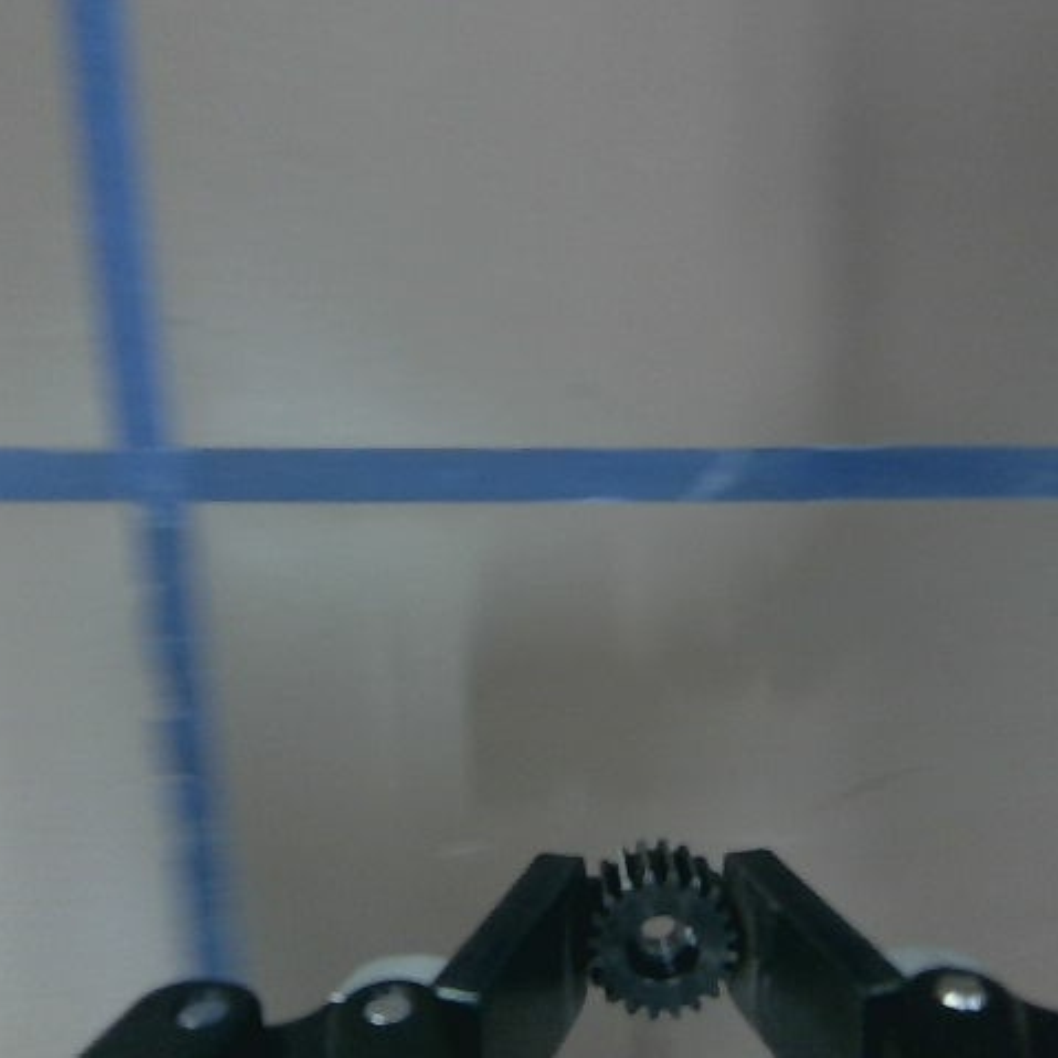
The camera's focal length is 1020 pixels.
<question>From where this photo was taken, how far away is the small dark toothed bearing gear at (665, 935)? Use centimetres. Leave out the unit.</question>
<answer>13.3</answer>
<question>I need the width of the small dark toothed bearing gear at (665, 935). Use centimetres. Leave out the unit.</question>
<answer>1.8</answer>
